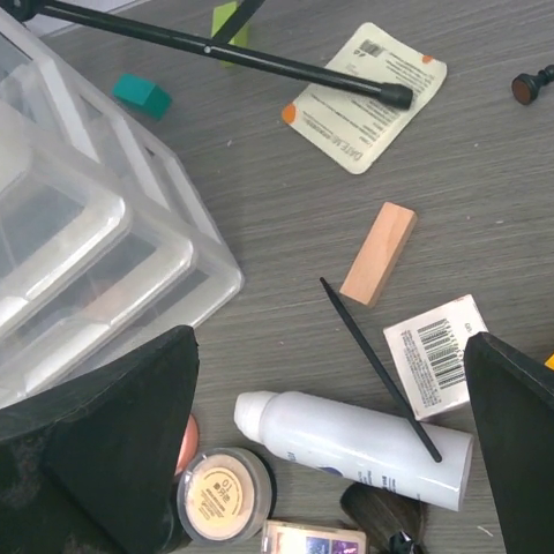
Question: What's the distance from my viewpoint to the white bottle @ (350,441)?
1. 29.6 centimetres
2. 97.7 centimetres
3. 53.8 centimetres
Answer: 1

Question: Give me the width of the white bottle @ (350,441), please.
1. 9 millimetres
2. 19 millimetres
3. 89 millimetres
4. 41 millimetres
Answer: 4

